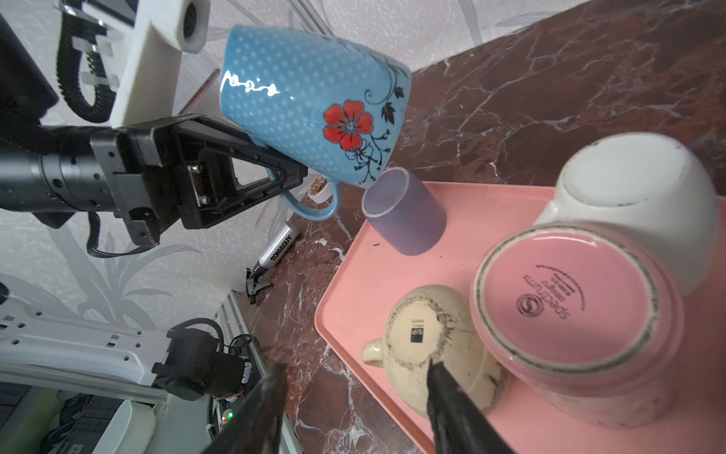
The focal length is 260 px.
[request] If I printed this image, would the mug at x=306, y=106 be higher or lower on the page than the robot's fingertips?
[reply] The mug at x=306, y=106 is higher in the image.
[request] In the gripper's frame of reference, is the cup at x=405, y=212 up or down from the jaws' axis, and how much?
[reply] The gripper's vertical error to the cup at x=405, y=212, expressed in its own frame, is 32 mm down.
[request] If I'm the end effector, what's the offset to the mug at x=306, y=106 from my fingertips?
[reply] Travel 24 mm left, 80 mm up and 97 mm forward.
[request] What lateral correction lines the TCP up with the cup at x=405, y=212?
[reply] From here, 64 mm right.
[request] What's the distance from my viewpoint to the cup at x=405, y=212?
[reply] The cup at x=405, y=212 sits about 301 mm away.
